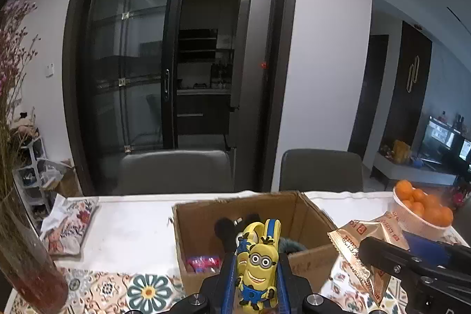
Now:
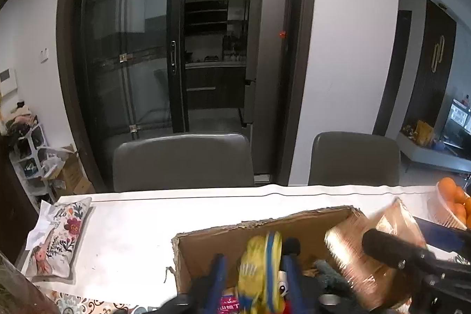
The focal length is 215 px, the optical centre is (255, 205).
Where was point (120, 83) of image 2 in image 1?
[118, 105]
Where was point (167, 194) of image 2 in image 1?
[162, 198]
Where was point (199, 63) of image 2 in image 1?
[188, 90]
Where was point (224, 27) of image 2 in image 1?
[213, 54]
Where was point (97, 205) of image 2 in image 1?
[102, 204]
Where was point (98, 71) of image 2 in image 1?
[98, 92]
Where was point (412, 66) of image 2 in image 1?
[388, 88]
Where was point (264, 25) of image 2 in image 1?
[248, 56]
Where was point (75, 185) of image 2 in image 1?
hidden
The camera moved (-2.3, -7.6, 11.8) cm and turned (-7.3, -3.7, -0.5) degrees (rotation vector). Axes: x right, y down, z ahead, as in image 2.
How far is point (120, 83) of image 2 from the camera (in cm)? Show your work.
In image 1: (118, 105)
Lens distortion: too large to triangulate
Depth ≈ 101.9 cm
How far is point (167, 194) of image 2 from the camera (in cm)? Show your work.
In image 1: (162, 198)
Lens distortion: too large to triangulate
Depth ≈ 49.4 cm
